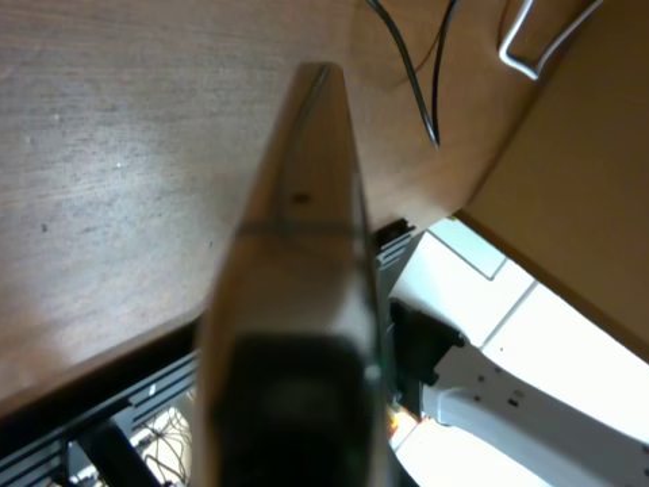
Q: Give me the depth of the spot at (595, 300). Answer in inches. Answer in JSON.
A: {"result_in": 30.2}
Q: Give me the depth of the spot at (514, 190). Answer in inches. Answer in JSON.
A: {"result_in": 32.0}
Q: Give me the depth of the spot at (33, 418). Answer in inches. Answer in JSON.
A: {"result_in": 10.6}
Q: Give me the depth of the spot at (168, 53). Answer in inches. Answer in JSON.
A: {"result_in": 7.4}
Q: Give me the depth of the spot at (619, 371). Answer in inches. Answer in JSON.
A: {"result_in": 91.3}
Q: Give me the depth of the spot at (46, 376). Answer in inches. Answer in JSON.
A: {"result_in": 10.1}
